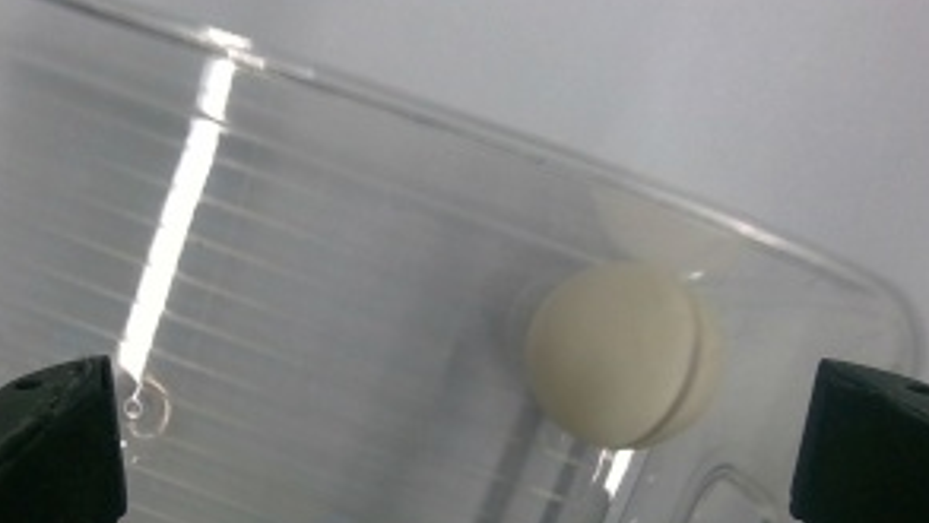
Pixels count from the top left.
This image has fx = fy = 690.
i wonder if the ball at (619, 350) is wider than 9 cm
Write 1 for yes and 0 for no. 0
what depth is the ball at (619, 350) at 13.5 cm
